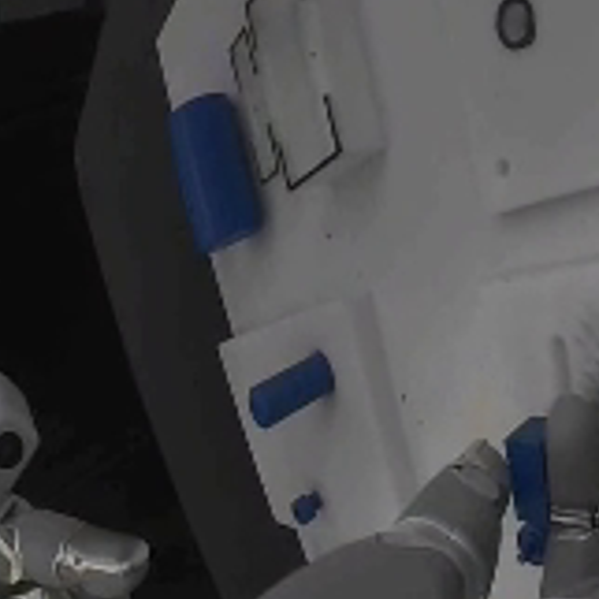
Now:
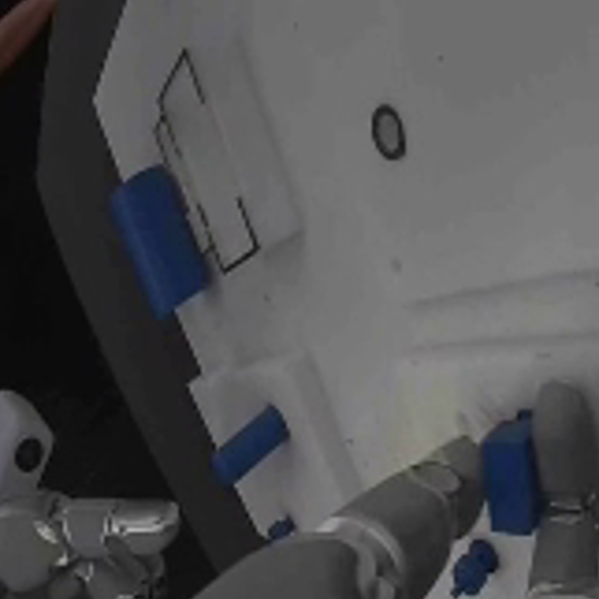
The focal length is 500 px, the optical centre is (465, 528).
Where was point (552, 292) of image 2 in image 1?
out of view
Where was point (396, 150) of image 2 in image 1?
[522, 39]
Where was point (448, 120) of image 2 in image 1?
[587, 8]
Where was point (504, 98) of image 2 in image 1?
out of view
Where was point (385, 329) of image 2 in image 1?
[468, 255]
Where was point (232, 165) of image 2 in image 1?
[322, 65]
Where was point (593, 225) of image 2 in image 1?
out of view
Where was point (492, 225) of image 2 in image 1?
out of view
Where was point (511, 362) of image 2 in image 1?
out of view
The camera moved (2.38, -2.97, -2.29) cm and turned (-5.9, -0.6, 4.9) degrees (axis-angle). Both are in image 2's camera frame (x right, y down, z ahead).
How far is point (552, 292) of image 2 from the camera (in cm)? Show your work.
Match in image 1: out of view, so can't triangulate
Depth by eye ≈ 11.7 cm
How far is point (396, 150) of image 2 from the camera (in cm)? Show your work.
Match in image 1: (522, 39)
Lens distortion: too large to triangulate
Depth by eye ≈ 11.3 cm
